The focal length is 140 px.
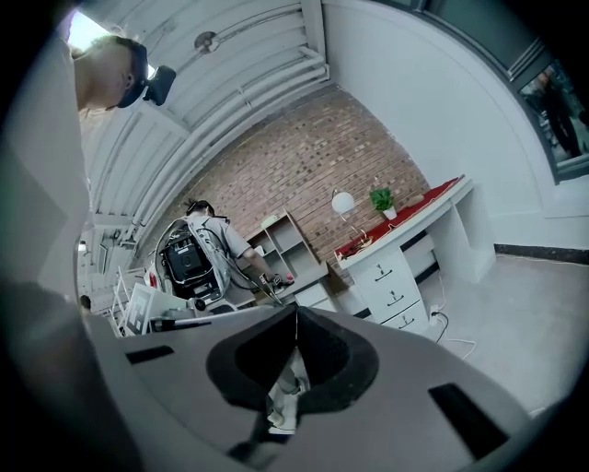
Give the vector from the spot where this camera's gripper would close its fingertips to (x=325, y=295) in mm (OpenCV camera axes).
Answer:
(201, 339, 801)

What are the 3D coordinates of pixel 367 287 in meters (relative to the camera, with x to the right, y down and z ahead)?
(0.408, 0.281, 0.730)

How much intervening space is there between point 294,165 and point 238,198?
0.707 metres

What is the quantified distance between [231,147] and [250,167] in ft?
1.491

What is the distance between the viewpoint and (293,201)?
1.358 m

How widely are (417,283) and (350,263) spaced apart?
1.056 meters

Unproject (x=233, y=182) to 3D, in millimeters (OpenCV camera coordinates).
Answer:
(-743, -648, 1472)

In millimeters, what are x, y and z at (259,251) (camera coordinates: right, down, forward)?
(-378, 126, 1351)

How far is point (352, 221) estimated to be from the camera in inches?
49.73

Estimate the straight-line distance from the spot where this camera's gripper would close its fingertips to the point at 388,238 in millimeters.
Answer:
778

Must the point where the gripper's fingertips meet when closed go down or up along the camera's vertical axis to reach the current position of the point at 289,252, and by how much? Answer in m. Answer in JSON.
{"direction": "down", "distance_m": 0.081}

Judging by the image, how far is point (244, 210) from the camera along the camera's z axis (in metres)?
1.455

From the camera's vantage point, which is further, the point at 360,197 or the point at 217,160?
the point at 217,160

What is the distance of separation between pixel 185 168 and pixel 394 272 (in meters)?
2.368

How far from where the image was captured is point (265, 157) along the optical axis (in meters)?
1.397

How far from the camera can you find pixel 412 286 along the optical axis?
0.672m

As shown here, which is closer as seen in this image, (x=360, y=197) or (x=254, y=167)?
(x=360, y=197)

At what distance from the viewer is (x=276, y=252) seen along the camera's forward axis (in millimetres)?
1380

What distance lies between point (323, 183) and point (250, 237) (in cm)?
88.0

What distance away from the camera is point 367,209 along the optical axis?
1233 mm

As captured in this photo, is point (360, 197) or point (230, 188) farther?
point (230, 188)

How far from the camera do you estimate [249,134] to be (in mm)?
1429

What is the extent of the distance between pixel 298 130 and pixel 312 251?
133.5 centimetres

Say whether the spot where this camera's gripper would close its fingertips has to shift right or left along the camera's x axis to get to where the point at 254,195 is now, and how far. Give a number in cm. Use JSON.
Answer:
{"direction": "left", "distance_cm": 45.3}

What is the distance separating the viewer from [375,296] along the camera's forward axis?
0.721 metres
